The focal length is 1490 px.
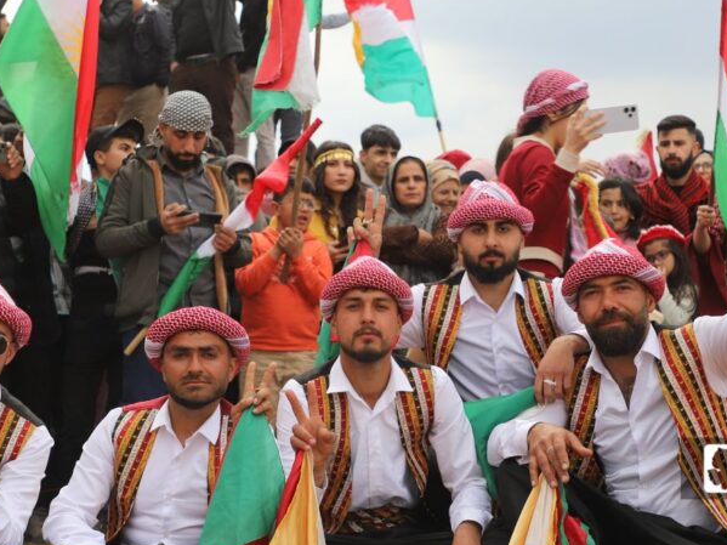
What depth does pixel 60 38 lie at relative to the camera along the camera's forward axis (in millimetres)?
7837

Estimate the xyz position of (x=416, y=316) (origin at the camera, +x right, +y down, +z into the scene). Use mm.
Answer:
(222, 182, 6188)

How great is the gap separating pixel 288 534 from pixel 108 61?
7014 mm

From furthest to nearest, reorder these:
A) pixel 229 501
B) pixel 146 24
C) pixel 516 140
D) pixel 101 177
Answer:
pixel 146 24 > pixel 101 177 > pixel 516 140 > pixel 229 501

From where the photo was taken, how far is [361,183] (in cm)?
919

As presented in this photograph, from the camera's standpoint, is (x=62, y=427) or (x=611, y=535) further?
(x=62, y=427)

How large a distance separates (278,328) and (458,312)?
184 cm

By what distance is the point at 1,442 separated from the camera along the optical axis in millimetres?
5492

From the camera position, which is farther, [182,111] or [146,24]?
[146,24]

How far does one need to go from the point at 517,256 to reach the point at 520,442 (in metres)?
1.03

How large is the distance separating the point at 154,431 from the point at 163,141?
8.08 feet

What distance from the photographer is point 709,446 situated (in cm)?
544

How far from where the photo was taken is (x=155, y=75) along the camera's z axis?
11518 mm

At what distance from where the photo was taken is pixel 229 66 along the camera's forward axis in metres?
11.6

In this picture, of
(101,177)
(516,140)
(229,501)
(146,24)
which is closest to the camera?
(229,501)

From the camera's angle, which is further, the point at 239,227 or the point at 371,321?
the point at 239,227

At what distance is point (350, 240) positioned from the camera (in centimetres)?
736

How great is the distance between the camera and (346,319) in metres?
5.67

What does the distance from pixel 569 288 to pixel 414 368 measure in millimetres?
669

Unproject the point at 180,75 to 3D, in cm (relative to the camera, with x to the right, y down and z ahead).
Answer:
(-142, -152, 1150)

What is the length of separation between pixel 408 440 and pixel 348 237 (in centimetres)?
206

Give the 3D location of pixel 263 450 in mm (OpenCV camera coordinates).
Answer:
(-355, 636, 5322)

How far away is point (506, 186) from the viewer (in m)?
6.84
